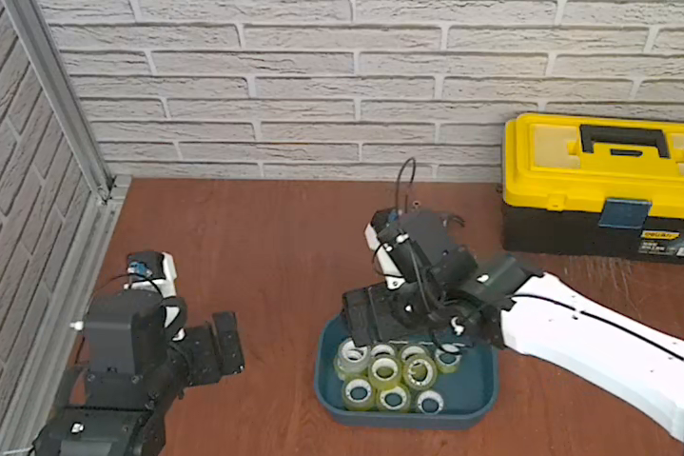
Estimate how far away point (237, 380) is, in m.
0.99
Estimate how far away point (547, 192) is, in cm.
101.3
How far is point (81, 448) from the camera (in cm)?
52.4
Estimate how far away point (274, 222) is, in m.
1.18
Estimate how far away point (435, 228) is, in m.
0.67
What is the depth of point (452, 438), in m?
0.94
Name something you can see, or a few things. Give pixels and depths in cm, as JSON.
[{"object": "yellow black toolbox", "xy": [664, 190], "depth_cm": 100.4}]
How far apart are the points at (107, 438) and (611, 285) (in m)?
0.81
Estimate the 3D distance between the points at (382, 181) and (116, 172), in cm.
48.6
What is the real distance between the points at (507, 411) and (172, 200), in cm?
68.3
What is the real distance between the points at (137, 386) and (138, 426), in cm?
3.9
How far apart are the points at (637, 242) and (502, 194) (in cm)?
23.4
